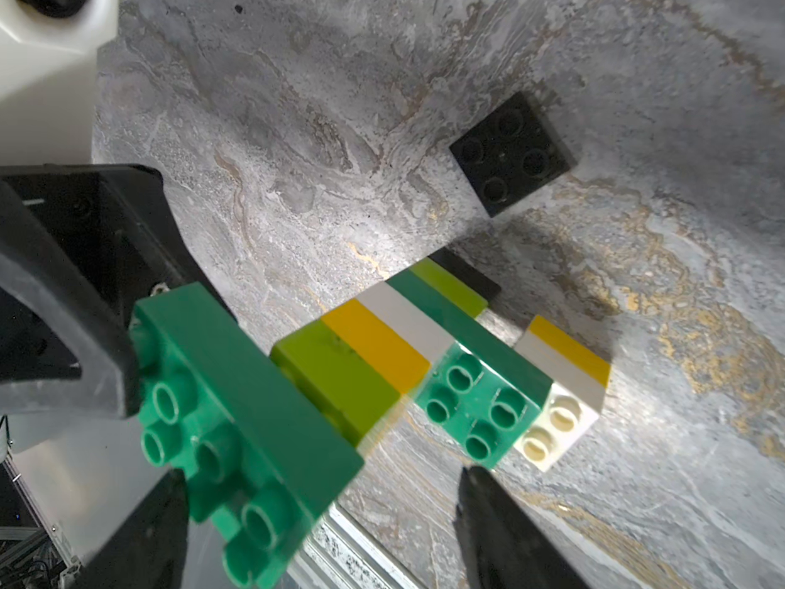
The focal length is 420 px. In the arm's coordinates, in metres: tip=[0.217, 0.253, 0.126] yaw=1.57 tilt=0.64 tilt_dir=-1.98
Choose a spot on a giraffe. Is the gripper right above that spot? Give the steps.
Giraffe: at (373, 341)
Where the gripper would land: (333, 492)
Gap right in the picture ≈ -0.009 m (measured in the arm's xy plane; from this camera angle, the point appears right of the landing spot)
Gap up in the picture ≈ 0.019 m
Picture right, in the arm's axes = (cos(yaw), sin(yaw)) = (cos(1.57), sin(1.57)) = (0.001, 1.000)
Picture up, in the arm's axes = (-sin(yaw), cos(yaw)) = (-1.000, 0.001)
Move = gap right × picture right + gap up × picture up = -0.009 × (0.001, 1.000) + 0.019 × (-1.000, 0.001) = (-0.019, -0.009) m
New position = tip + move = (0.217, 0.253) + (-0.019, -0.009) = (0.198, 0.244) m
Distance to move = √((-0.019)² + (-0.009)²) = 0.021 m
Lined up (within 0.02 m)? 0.021 ≥ 0.02, so no
